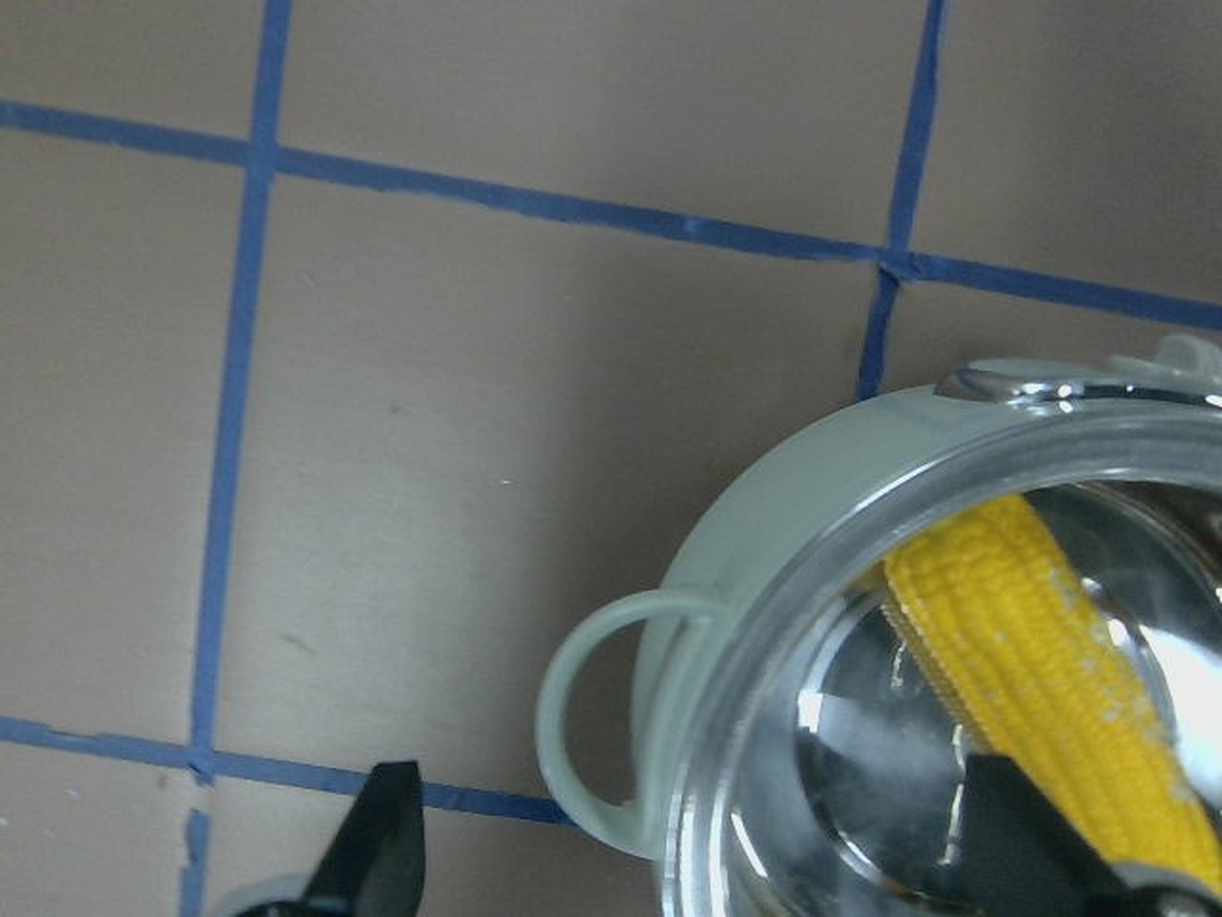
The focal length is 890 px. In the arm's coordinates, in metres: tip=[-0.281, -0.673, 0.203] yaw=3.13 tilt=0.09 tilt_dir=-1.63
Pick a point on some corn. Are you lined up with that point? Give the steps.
Corn: at (999, 621)
Where the gripper would land: (658, 641)
Error right in the picture ~ 0.112 m
Error up in the picture ~ 0.000 m
Picture right, in the arm's axes = (cos(yaw), sin(yaw)) = (cos(3.13), sin(3.13)) = (-1.000, 0.012)
Picture up, in the arm's axes = (-sin(yaw), cos(yaw)) = (-0.012, -1.000)
Move = error right * picture right + error up * picture up = 0.112 * (-1.000, 0.012) + 0.000 * (-0.012, -1.000) = (-0.112, 0.001) m
Target = tip + move = (-0.281, -0.673) + (-0.112, 0.001) = (-0.393, -0.672) m
Length of the move = sqrt((-0.112)**2 + 0.001**2) = 0.112 m
Lined up (within 0.02 m)? 0.112 >= 0.02, so no
